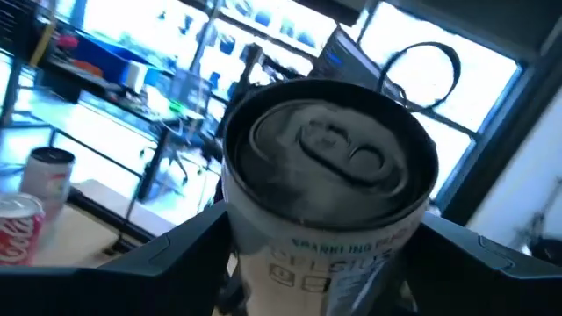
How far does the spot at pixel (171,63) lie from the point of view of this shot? 3376 millimeters from the camera.
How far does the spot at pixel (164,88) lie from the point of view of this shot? 3322 millimeters from the camera.
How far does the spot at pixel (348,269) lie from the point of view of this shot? 72 millimeters from the camera.
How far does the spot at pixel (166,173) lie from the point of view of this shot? 2867 millimeters from the camera.
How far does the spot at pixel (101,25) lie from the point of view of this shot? 3375 millimeters from the camera.
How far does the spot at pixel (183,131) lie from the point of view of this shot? 2280 millimeters from the camera.
